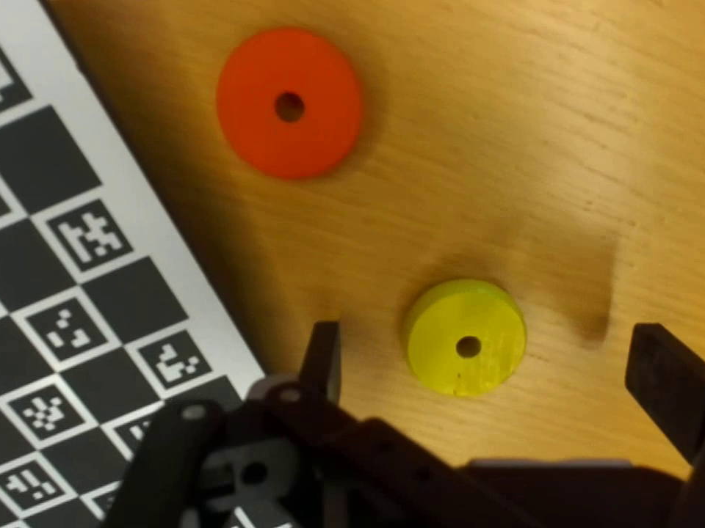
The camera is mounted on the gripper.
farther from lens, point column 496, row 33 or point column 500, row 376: Point column 500, row 376.
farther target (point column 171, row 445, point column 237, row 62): Point column 237, row 62.
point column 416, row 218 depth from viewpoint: 0.156 metres.
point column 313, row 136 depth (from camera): 0.138 metres.
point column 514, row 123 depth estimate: 0.148 metres.
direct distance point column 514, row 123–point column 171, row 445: 0.117 metres.
